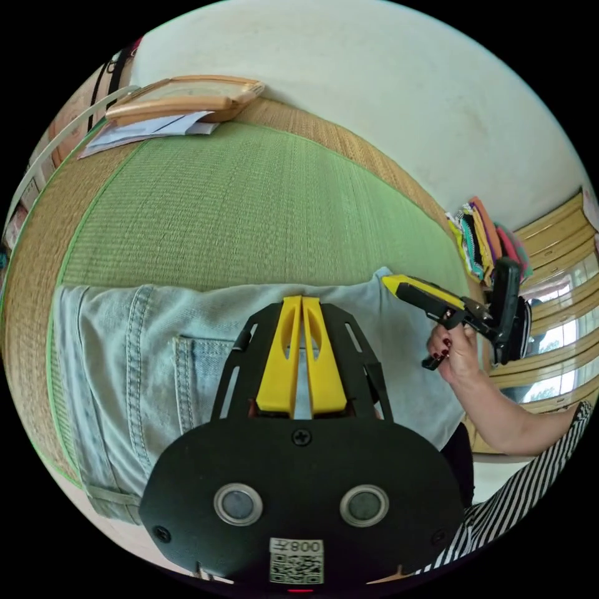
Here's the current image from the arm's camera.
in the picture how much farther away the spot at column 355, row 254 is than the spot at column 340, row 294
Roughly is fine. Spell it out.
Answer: four centimetres
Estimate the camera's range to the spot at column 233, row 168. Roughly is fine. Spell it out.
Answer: sixteen centimetres
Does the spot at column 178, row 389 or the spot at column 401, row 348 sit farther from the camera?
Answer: the spot at column 401, row 348
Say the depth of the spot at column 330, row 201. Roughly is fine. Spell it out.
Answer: twenty-two centimetres
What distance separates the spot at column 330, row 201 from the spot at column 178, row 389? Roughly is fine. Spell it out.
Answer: twenty-seven centimetres
